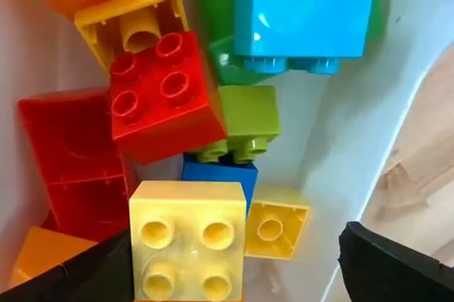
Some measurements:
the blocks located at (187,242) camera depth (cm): 9
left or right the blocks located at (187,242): left
